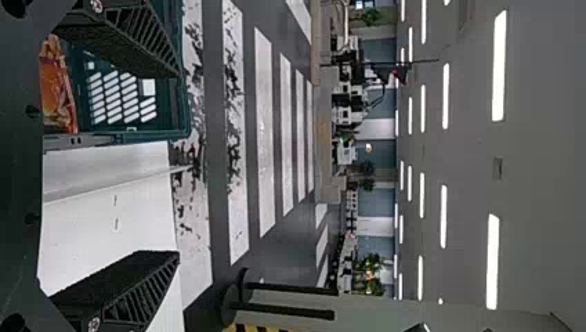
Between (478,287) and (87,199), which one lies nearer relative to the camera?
(87,199)

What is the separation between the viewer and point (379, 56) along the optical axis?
1314.0cm

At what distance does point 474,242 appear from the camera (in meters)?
4.354

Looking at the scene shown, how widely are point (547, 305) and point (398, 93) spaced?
11.295 metres

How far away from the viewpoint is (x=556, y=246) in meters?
2.502

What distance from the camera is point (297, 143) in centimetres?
502.9

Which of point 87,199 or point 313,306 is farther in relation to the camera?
point 313,306

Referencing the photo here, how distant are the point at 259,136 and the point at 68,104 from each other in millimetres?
2885

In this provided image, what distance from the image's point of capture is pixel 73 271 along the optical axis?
0.395 m

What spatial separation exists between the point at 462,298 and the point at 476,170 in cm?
213.4

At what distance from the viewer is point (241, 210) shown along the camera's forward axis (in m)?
2.766

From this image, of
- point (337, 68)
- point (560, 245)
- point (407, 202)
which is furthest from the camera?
point (407, 202)

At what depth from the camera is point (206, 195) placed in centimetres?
216.6

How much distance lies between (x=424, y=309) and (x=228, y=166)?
2149mm

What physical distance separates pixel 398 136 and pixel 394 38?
4266mm

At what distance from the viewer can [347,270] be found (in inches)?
367.77

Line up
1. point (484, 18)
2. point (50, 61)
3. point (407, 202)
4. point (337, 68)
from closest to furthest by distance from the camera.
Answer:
point (50, 61) < point (484, 18) < point (337, 68) < point (407, 202)

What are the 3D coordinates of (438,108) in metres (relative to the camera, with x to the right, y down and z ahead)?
(3.171, -1.221, 6.499)

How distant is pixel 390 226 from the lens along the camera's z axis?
44.394 feet

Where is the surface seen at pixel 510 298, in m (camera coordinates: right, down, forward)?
(2.385, 1.467, 3.255)

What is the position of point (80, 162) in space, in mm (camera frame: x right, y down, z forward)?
(-291, -3, 407)

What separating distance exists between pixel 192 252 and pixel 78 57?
180.0 cm
